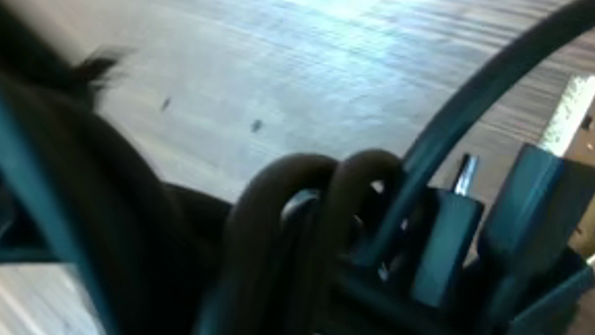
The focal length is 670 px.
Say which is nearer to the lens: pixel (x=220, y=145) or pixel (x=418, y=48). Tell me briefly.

Should be pixel (x=418, y=48).

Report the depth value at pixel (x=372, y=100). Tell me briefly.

Roughly 266 mm.

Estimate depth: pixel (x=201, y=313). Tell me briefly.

About 76 mm.

